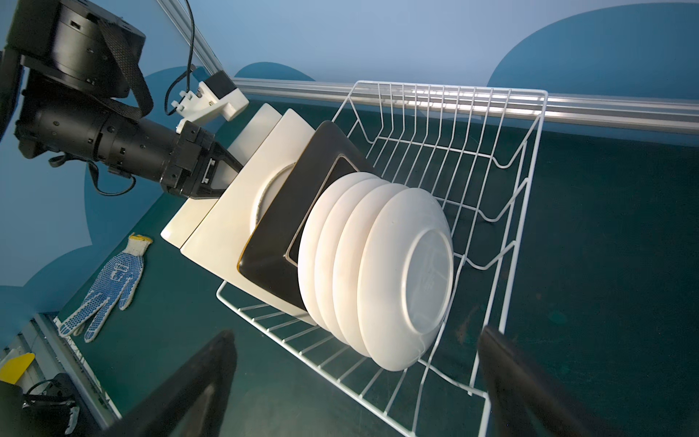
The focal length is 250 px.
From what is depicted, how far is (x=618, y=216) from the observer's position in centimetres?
35.4

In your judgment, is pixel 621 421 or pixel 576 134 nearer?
pixel 621 421

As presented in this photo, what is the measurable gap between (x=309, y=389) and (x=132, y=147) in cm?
35.8

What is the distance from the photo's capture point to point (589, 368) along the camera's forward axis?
0.284 metres

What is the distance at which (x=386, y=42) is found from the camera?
1.622 ft

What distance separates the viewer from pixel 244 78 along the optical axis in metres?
0.732

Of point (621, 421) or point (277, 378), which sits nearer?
point (621, 421)

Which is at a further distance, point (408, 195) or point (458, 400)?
point (458, 400)

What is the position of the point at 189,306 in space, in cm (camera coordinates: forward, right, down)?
(47.5, -31.6, 19.5)

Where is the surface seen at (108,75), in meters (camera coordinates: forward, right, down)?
(0.219, -0.219, -0.105)

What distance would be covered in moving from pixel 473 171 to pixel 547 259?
17.2cm

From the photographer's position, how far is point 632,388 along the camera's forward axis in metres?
0.267

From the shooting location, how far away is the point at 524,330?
0.317 metres

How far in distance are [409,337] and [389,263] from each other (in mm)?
85

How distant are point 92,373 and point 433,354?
0.618m

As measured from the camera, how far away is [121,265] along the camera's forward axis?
0.572 m

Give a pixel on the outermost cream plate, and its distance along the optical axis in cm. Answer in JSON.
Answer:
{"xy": [177, 230], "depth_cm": 27.0}

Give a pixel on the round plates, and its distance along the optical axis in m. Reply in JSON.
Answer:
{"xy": [397, 272], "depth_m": 0.242}

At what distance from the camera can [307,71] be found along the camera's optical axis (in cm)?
64.4
